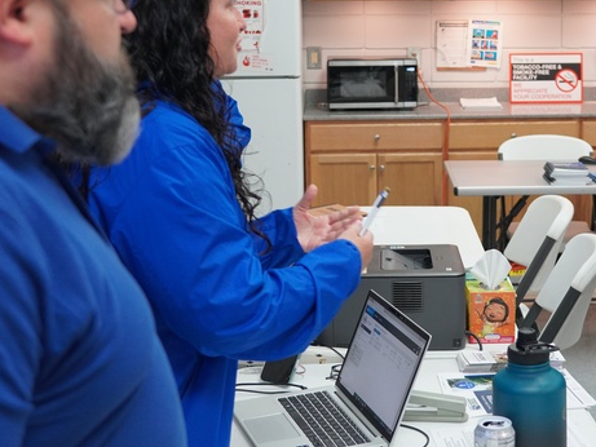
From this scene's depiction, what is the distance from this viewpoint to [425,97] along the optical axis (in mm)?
5969

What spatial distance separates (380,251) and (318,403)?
60 cm

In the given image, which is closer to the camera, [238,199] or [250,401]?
[238,199]

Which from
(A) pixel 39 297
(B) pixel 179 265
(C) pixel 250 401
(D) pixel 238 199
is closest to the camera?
(A) pixel 39 297

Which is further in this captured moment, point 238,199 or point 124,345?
point 238,199

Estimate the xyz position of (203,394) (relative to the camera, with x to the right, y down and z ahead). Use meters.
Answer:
(-0.14, 0.26, 1.46)

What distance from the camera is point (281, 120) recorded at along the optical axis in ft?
17.2

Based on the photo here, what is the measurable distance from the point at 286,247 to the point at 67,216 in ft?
3.29

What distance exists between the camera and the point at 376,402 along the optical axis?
67.8 inches

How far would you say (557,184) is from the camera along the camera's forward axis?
12.6ft

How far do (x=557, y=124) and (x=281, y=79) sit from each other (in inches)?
66.8

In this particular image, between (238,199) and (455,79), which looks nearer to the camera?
(238,199)

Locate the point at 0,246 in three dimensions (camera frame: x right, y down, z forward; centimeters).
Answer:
(-21, 1, 69)

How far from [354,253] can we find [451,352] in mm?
718

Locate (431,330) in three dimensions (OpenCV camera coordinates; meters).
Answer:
(0.31, 0.25, 2.14)

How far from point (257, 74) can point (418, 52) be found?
130cm

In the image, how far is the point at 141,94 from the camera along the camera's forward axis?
1.43 meters

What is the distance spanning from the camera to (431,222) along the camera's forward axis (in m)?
3.37

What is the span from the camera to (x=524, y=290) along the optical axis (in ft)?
8.61

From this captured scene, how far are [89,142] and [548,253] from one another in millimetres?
2319

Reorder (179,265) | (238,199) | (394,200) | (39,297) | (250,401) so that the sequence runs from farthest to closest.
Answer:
(394,200) > (250,401) > (238,199) > (179,265) > (39,297)

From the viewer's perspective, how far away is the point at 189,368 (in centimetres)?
144

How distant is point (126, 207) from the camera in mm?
1318
